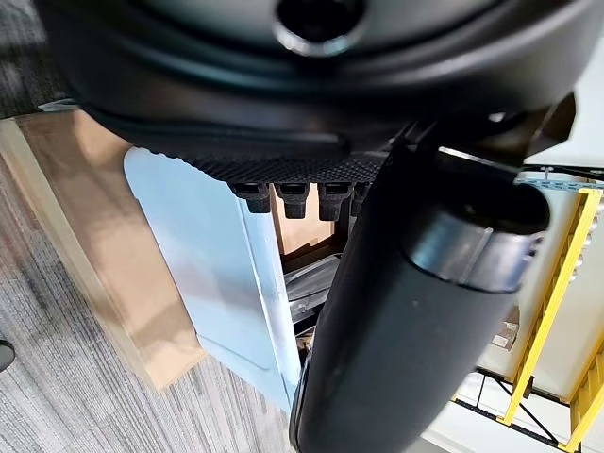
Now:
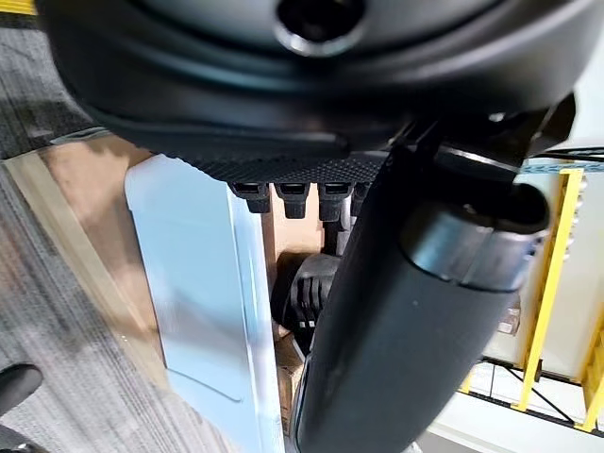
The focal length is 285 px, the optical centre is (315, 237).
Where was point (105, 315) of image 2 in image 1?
[86, 296]
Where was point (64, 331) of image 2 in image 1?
[41, 309]
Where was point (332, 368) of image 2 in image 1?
on the gripper
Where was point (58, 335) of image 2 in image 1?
[34, 312]
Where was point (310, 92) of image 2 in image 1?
on the gripper
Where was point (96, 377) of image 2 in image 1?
[73, 359]
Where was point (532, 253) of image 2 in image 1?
on the gripper
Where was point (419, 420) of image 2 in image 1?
on the gripper
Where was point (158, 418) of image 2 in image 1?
[136, 402]
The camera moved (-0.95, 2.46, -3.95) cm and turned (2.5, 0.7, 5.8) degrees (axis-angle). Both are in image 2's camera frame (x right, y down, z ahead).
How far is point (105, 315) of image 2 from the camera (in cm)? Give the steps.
Match in image 1: (86, 296)
Lens distortion: small
With the camera's turn undone = (86, 296) rotated by (-2.5, -0.7, -5.8) degrees = (85, 333)
Parallax in x = 85 − 105 = -20 px
Pixels from centre = 85 − 315 = -230 px
Depth = (focal length × move right − pixels from centre × move ahead) / parallax = (285 × (-0.95) − (-230) × (-3.95)) / (-20) = (-270.75 − 908.5) / (-20) = -1179.25 / (-20) = 59.0 cm
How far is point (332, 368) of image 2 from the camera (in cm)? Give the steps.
Match in image 1: it moves with the camera, so can't triangulate
Depth by eye ≈ 7.3 cm
